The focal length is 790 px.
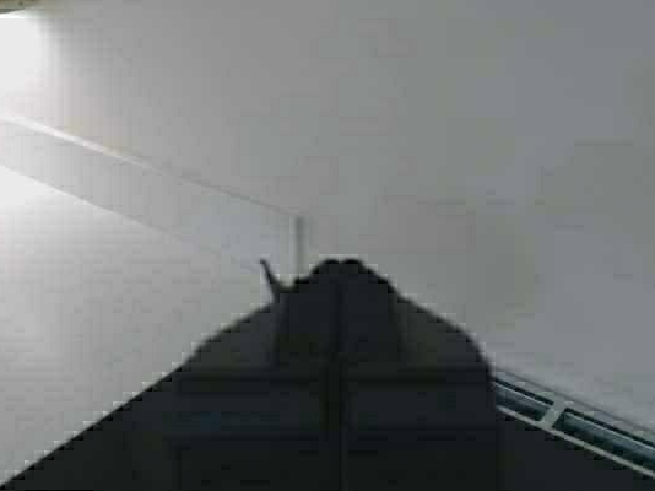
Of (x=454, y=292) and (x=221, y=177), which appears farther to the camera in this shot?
(x=221, y=177)

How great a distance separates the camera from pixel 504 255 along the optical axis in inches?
30.97

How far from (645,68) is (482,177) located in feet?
0.628

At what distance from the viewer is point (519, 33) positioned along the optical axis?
686 millimetres

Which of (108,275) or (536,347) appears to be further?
(108,275)

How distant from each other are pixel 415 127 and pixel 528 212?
5.65 inches

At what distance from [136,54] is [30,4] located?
22.0 cm

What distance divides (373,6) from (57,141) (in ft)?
2.107

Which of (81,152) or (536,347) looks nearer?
(536,347)

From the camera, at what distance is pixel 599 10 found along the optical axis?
63.6 cm

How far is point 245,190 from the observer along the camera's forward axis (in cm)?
98.9

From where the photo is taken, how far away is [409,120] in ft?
2.609

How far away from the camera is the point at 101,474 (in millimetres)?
715

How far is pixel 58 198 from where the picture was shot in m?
1.238

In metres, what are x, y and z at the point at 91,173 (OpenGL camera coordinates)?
(-0.350, 0.107, -1.188)

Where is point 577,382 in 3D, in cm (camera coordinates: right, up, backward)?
(25.4, -14.0, -79.2)

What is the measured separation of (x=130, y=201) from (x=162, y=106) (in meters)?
0.185

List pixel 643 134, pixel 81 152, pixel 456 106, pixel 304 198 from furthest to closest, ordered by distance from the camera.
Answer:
pixel 81 152 > pixel 304 198 > pixel 456 106 > pixel 643 134

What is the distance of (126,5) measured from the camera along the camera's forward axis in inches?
39.30

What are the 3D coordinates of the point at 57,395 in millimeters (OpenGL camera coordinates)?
(-273, -152, -814)

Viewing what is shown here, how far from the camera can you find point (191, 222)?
1076 mm

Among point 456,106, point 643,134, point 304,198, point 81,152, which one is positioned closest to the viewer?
point 643,134

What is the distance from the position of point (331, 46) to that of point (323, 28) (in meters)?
0.020
